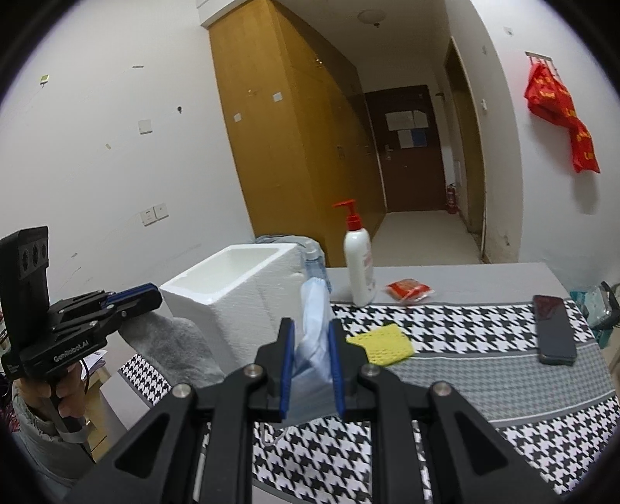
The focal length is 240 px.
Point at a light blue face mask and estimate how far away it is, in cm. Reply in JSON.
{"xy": [314, 337], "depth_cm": 10.7}
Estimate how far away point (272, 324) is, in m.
0.324
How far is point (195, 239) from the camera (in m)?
1.347
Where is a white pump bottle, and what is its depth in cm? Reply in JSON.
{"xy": [358, 267], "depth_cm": 41.3}
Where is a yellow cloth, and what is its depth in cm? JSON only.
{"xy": [382, 342], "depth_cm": 32.5}
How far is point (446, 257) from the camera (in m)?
2.035
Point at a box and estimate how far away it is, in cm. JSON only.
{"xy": [236, 287], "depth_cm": 27.0}
